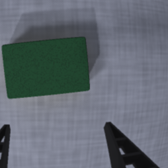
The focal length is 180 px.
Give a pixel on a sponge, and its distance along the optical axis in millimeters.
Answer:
(45,67), 175 millimeters

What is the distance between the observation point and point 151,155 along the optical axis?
0.262 metres

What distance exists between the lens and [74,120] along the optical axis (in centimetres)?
22.1

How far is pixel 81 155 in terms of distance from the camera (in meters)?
0.232

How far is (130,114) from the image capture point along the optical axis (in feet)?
0.785

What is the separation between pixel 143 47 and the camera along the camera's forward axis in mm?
230

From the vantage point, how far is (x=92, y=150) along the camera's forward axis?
9.22 inches

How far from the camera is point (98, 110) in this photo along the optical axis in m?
0.227

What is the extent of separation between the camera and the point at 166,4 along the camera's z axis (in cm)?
23.2
